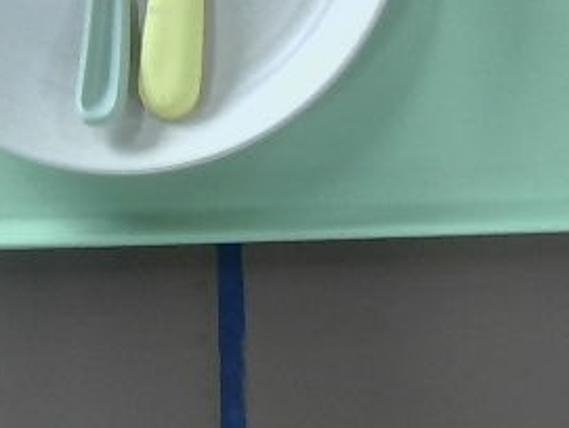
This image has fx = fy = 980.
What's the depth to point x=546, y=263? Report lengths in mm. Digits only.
361
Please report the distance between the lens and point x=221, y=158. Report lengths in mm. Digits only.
358
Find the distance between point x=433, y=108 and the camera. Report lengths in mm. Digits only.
356
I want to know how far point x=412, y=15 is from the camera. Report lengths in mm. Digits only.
354
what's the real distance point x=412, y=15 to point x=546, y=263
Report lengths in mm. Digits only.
105
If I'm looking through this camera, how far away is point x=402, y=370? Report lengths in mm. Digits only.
367
